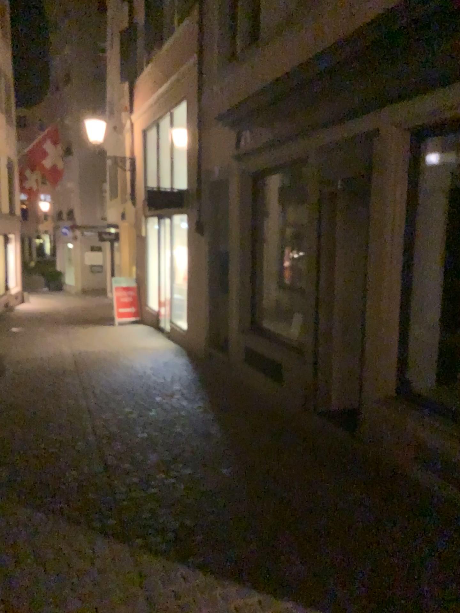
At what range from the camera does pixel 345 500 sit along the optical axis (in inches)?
131

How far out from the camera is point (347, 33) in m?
3.84

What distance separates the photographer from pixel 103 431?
15.5 feet

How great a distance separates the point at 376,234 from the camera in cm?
395

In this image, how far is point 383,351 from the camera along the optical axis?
4008 mm

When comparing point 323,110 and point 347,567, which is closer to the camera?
point 347,567

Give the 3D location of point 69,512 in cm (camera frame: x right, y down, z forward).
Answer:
(-100, 133, 323)

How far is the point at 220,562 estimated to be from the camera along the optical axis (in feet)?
8.74

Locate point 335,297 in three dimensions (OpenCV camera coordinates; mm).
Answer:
(1028, -27, 4992)

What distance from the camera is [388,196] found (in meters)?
3.86

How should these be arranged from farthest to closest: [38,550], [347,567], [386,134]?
1. [386,134]
2. [38,550]
3. [347,567]

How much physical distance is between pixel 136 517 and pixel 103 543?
12.4 inches

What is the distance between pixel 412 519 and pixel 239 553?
106cm

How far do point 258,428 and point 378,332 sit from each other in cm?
146

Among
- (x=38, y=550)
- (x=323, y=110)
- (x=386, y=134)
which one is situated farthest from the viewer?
(x=323, y=110)

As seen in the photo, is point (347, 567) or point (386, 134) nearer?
point (347, 567)

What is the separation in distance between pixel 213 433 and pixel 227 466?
0.76m

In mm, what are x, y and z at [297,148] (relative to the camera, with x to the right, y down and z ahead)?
(646, -1437, 4906)

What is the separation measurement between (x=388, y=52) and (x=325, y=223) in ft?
5.25

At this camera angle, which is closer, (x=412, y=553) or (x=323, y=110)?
(x=412, y=553)

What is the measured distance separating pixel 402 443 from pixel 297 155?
2.76 metres

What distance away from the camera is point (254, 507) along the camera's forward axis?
326cm

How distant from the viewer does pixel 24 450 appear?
4203 millimetres
